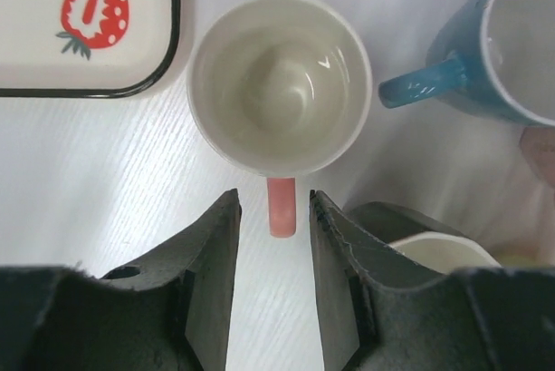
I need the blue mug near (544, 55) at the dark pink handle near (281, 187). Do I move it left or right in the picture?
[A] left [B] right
[A] left
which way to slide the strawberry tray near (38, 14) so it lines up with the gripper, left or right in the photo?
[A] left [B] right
[B] right
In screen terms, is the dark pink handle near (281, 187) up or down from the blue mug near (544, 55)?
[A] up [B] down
[B] down
